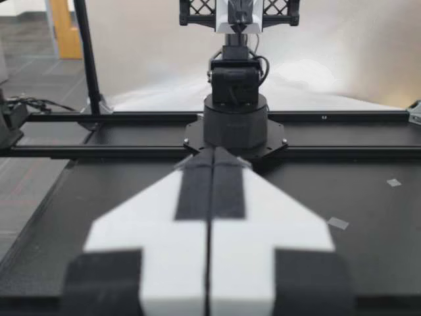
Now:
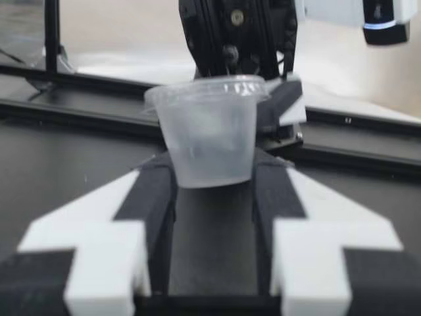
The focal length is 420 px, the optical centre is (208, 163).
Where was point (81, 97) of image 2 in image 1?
[123, 132]
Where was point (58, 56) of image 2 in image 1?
[100, 102]
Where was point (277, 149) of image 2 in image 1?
[270, 154]
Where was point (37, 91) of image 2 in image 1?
[89, 132]
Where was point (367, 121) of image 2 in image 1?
[338, 115]
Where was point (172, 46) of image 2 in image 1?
[182, 77]
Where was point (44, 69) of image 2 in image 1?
[90, 113]
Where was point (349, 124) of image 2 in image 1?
[325, 119]
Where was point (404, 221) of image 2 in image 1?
[358, 192]
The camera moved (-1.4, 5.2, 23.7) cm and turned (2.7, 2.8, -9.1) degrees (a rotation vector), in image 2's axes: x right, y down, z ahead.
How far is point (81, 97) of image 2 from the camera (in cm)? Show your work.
Match in image 1: (123, 132)
Lens distortion: small
Corrected for the turn = (123, 132) rotated by (-2.7, -2.8, 9.1) degrees = (106, 137)
Shift in y = 137 − 97 = 40 px
Pixels from centre = 137 − 163 = -26 px
Depth = (focal length × move down − pixels from centre × move ahead) ÷ shift = (420 × 5.2 − (-26) × 23.7) ÷ 40 = (2184 − (-616.2)) ÷ 40 = 2800.2 ÷ 40 = 70.0 cm
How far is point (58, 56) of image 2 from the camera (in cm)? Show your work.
Match in image 1: (100, 102)
Lens distortion: small
Corrected for the turn = (100, 102) rotated by (-2.7, -2.8, 9.1) degrees = (88, 103)
Shift in y = 103 − 56 = 47 px
Pixels from centre = 103 − 163 = -60 px
Depth = (focal length × move down − pixels from centre × move ahead) ÷ shift = (420 × 5.2 − (-60) × 23.7) ÷ 47 = (2184 − (-1422)) ÷ 47 = 3606 ÷ 47 = 76.7 cm
